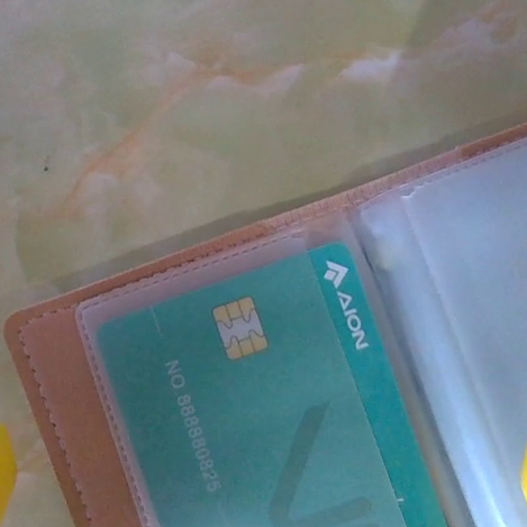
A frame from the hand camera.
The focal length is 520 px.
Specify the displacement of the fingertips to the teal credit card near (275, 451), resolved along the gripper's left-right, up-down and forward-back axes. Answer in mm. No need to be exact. right by 2, down by 11, forward by 2
